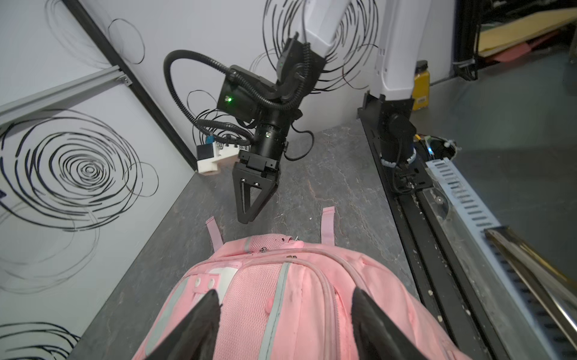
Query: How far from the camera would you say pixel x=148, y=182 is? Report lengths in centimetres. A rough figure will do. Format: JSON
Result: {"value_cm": 74}
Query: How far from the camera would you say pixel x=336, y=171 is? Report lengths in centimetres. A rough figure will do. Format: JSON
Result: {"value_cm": 52}
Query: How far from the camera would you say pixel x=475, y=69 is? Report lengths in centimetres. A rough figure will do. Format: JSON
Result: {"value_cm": 56}
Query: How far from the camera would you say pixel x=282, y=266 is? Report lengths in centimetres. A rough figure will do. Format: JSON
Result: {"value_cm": 25}
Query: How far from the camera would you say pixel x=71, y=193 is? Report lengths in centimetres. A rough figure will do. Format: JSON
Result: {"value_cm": 54}
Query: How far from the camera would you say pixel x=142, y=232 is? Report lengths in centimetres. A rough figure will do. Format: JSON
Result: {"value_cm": 68}
